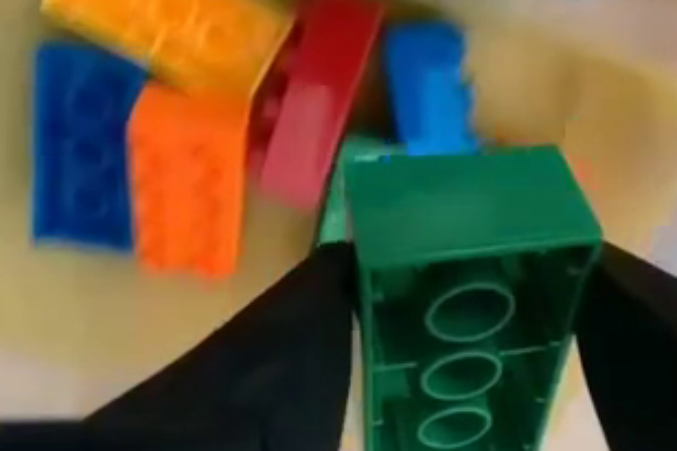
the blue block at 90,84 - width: 2.7 cm
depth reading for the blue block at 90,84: 21.0 cm
